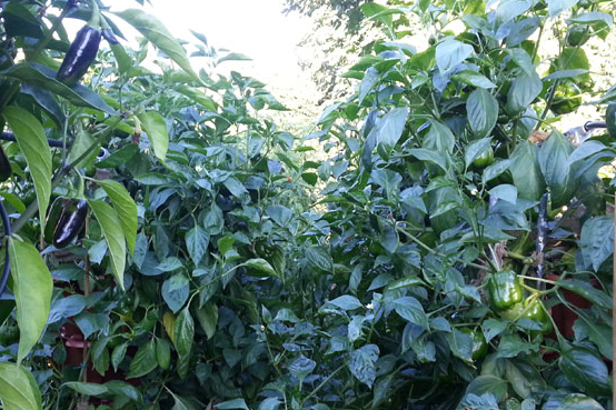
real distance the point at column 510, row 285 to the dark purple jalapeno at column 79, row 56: 719 millimeters
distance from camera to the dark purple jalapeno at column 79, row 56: 774 millimeters
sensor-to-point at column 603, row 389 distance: 1080 millimeters
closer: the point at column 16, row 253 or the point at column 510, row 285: the point at column 16, row 253
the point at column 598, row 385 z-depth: 1077 millimeters
